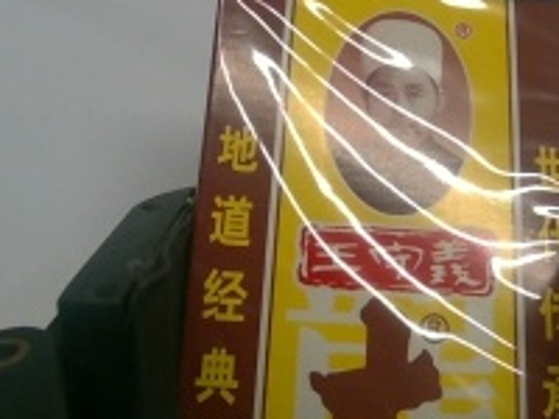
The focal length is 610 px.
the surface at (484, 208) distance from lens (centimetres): 9
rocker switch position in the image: Not visible.
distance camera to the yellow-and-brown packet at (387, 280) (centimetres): 8
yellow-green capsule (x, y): Can't see any yellow-green capsule.
